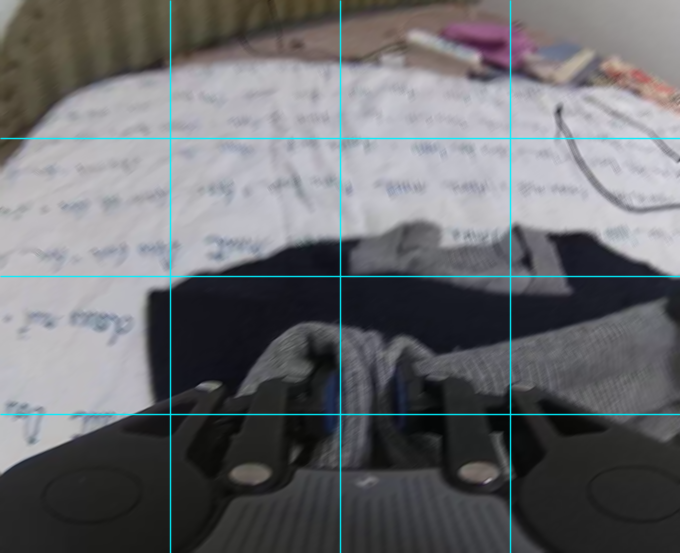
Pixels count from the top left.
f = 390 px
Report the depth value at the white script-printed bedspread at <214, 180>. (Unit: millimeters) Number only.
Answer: 325
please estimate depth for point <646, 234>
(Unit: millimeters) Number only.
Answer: 312
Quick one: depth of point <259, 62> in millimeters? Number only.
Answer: 492
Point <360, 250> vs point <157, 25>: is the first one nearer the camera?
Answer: yes
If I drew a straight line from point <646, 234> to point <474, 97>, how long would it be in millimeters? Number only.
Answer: 301
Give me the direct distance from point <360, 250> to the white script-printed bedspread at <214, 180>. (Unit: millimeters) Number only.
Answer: 158
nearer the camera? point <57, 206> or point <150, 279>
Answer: point <150, 279>
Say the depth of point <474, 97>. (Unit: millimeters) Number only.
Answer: 482
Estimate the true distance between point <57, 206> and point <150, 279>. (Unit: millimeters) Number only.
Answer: 158
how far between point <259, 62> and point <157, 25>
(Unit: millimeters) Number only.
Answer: 353
